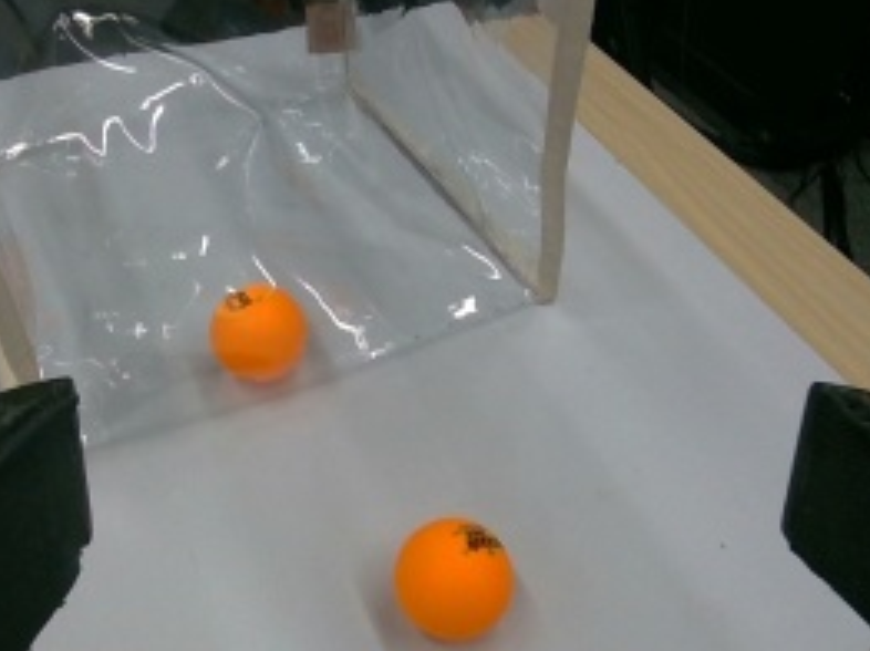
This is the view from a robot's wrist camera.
the orange ball seen at (456, 579) distance from viewpoint (m) = 0.229
the orange ball seen at (456, 579) aperture needed (m) = 0.038
